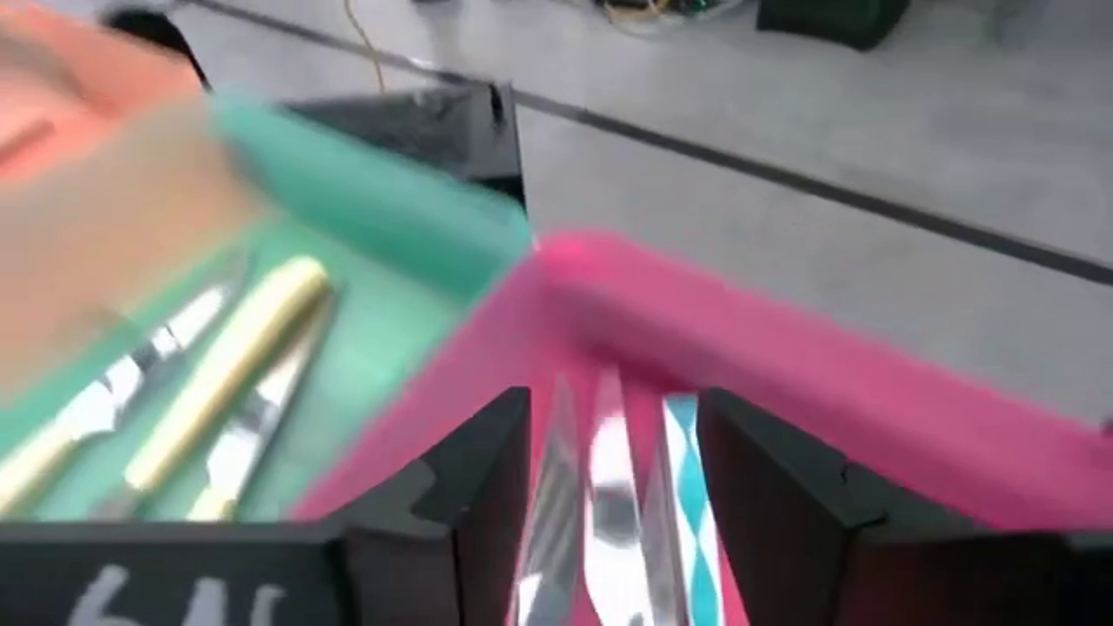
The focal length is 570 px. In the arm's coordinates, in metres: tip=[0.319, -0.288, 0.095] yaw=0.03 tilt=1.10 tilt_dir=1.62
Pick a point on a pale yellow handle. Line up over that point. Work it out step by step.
Pale yellow handle: at (296, 284)
Where the gripper would land: (613, 560)
Gap right in the picture ≈ -0.135 m
Gap up in the picture ≈ 0.122 m
Picture right, in the arm's axes = (cos(yaw), sin(yaw)) = (cos(0.03), sin(0.03)) = (1.000, 0.030)
Picture up, in the arm's axes = (-sin(yaw), cos(yaw)) = (-0.030, 1.000)
Move = gap right × picture right + gap up × picture up = -0.135 × (1.000, 0.030) + 0.122 × (-0.030, 1.000) = (-0.139, 0.118) m
New position = tip + move = (0.319, -0.288) + (-0.139, 0.118) = (0.180, -0.170) m
Distance to move = √((-0.139)² + 0.118²) = 0.182 m
Lined up before moving (within 0.02 m)? 0.182 ≥ 0.02, so no
